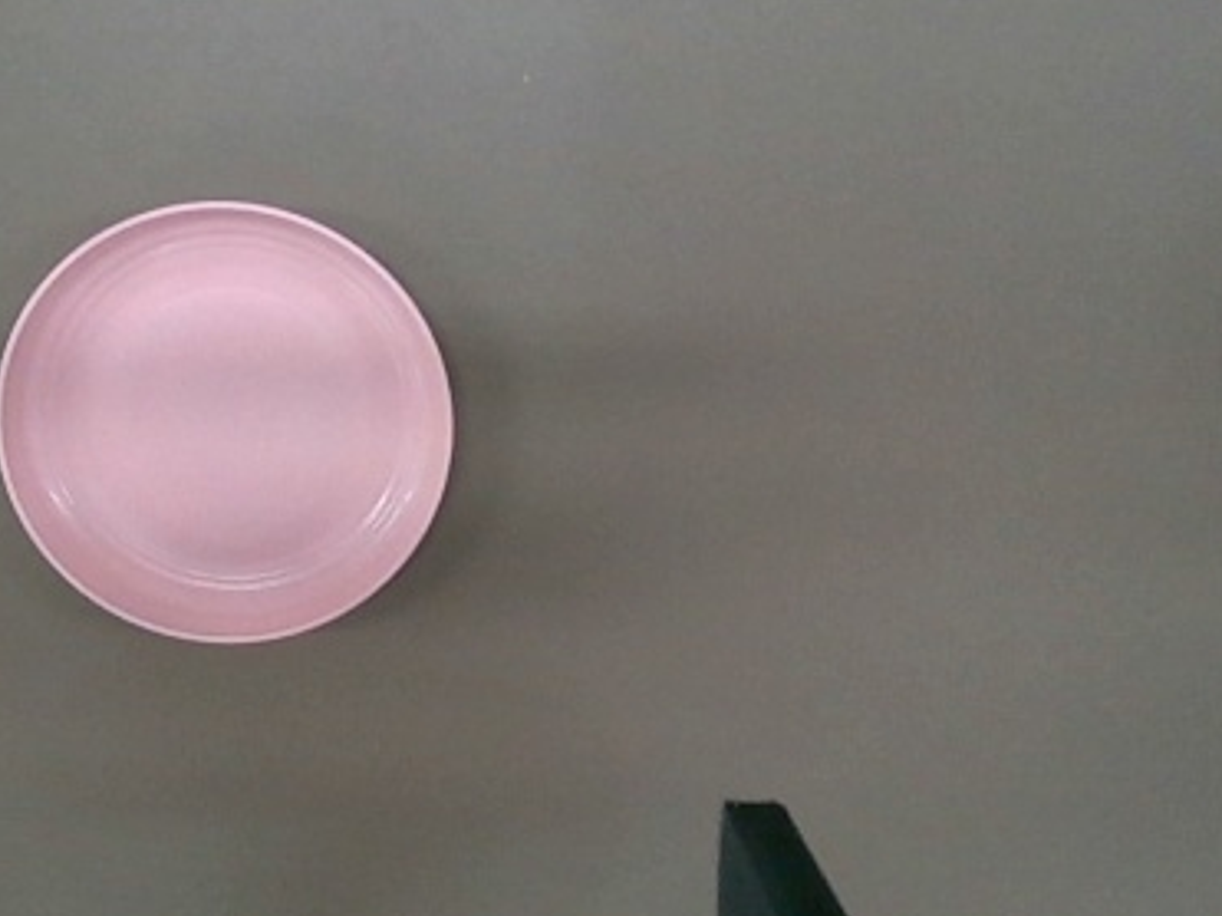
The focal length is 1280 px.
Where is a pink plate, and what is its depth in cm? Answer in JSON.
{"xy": [225, 420], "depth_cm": 57.7}
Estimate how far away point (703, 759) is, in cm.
61.7
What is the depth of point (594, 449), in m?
0.585
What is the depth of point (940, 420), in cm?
58.6
